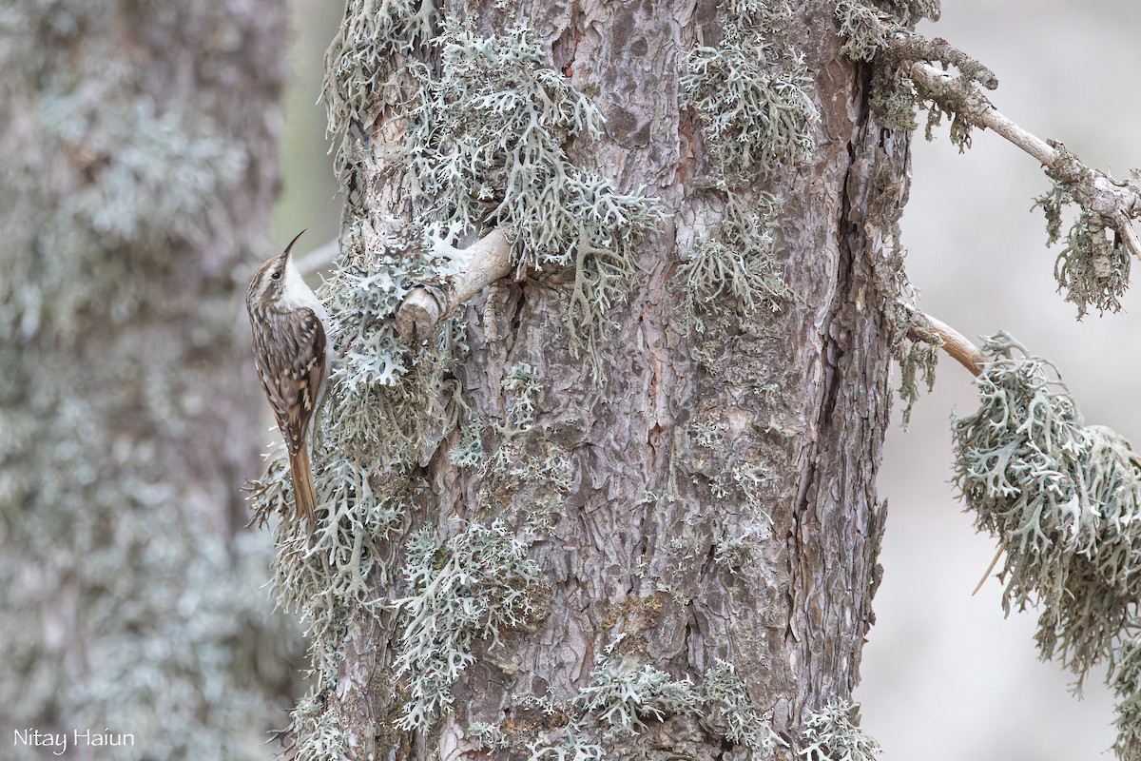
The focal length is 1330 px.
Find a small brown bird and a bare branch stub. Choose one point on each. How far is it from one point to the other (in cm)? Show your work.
Small brown bird: pixel (291, 363), depth ≈ 59.5 cm
Bare branch stub: pixel (458, 290), depth ≈ 47.6 cm
Offset across the image ≈ 8.9 cm
Depth offset = 59.5 − 47.6 = 11.9 cm
Distance = √(offset across the image² + depth offset²) = √(8.9² + 11.9²) = 14.9 cm
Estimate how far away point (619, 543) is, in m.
0.501
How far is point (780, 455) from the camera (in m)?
0.511
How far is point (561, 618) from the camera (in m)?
0.500
